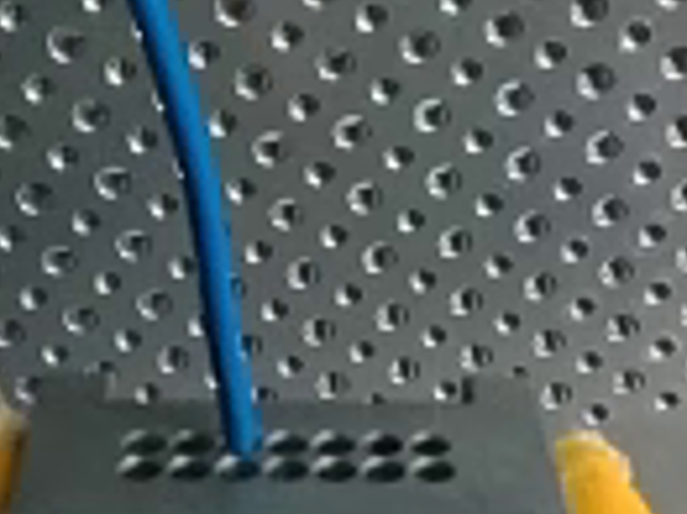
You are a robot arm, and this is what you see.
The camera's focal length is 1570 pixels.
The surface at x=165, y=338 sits 42 cm from the camera.
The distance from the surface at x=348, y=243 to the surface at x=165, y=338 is 6 cm.
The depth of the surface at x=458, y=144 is 39 cm.
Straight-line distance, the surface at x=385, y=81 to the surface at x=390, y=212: 4 cm.
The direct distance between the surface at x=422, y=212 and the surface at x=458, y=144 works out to 2 cm.
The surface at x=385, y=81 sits 38 cm from the camera.
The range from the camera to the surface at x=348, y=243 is 40 cm.
